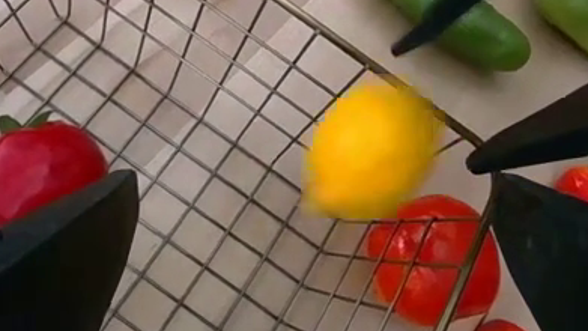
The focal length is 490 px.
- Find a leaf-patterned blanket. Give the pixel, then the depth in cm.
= no leaf-patterned blanket in this image
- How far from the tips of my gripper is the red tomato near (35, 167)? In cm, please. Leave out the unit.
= 17.6
